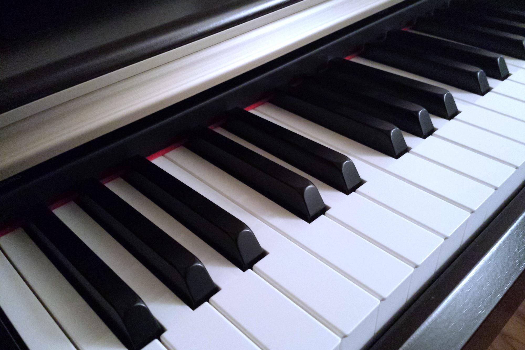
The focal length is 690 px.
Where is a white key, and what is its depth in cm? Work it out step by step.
Position in the image: (314, 237)
Endpoints: (171, 151), (406, 294)
Size in the image = √((406 − 171)² + (294 − 151)²) = 275 px
Real size ≈ 12.7 cm
Depth = focal length × real size / size in the image = 690 × 12.7 / 275 = 31.9 cm
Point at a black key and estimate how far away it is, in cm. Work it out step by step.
Position in the image: (197, 213)
Endpoints: (129, 163), (260, 259)
Size in the image = √((260 − 129)² + (259 − 163)²) = 162 px
Real size ≈ 7.7 cm
Depth = focal length × real size / size in the image = 690 × 7.7 / 162 = 32.8 cm
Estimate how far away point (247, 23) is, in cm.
37.4
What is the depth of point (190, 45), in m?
0.350
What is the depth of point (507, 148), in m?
0.381
